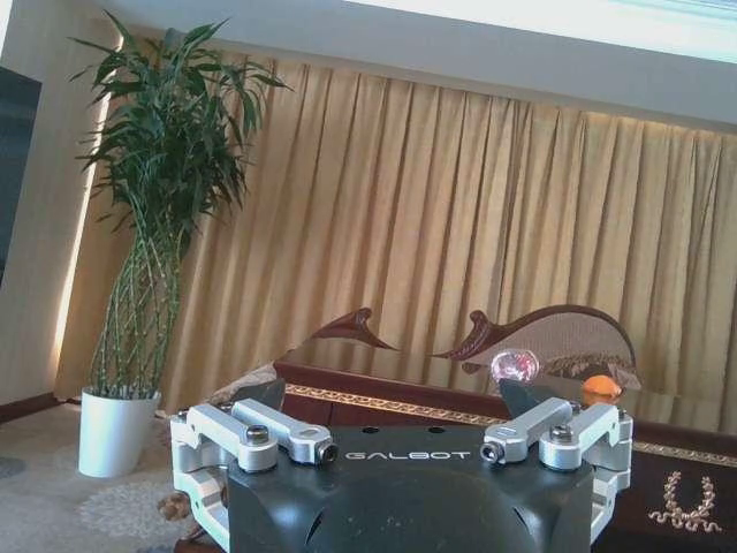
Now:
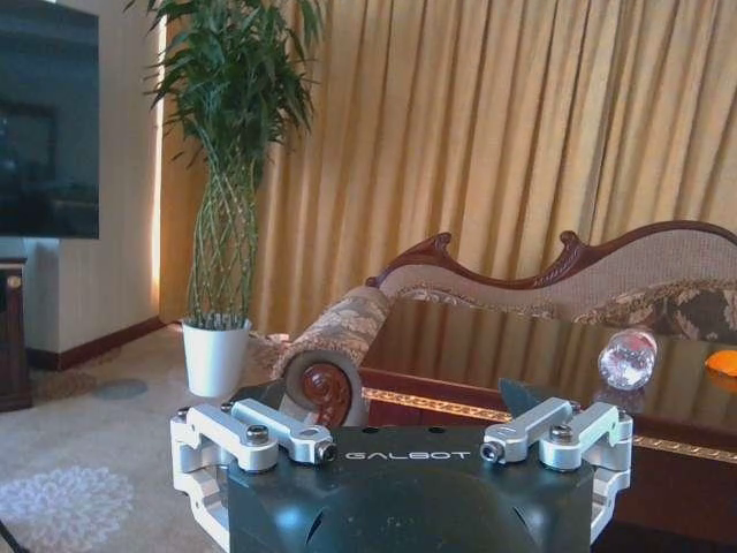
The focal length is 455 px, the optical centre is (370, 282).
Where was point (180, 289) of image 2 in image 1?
[83, 362]
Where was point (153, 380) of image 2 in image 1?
[35, 460]
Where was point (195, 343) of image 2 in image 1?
[94, 414]
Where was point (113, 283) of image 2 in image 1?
[4, 350]
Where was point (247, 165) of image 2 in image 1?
[175, 233]
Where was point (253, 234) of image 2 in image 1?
[174, 301]
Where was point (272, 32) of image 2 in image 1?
[213, 117]
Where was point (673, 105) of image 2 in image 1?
[558, 213]
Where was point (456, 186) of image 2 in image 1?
[377, 269]
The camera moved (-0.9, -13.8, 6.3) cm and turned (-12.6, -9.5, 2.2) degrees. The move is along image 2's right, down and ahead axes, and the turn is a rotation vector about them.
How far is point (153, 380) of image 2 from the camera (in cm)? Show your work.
Same point in image 1: (35, 460)
Lens distortion: small
Corrected for the turn = (35, 460) rotated by (12.6, 9.5, -2.2) degrees = (158, 350)
Shift in y = 350 - 380 = -30 px
Pixels from centre = 350 - 282 = 68 px
Depth = (focal length * move down - pixels from centre * move ahead) / shift = (455 * (-13.8) - 68 * 6.3) / (-30) = (-6279 - 428.4) / (-30) = -6707.4 / (-30) = 223.6 cm
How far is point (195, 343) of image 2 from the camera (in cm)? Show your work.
Same point in image 1: (94, 414)
Lens distortion: small
Corrected for the turn = (94, 414) rotated by (12.6, 9.5, -2.2) degrees = (199, 312)
Shift in y = 312 - 343 = -31 px
Pixels from centre = 312 - 282 = 30 px
Depth = (focal length * move down - pixels from centre * move ahead) / shift = (455 * (-13.8) - 30 * 6.3) / (-31) = (-6279 - 189) / (-31) = -6468 / (-31) = 208.6 cm
